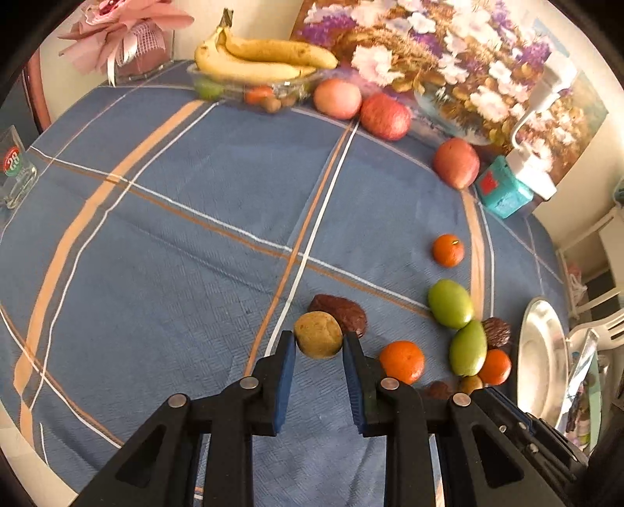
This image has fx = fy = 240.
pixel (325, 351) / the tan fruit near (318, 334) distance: 1 centimeter
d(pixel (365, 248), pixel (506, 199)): 31 centimeters
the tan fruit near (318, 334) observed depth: 12 centimeters
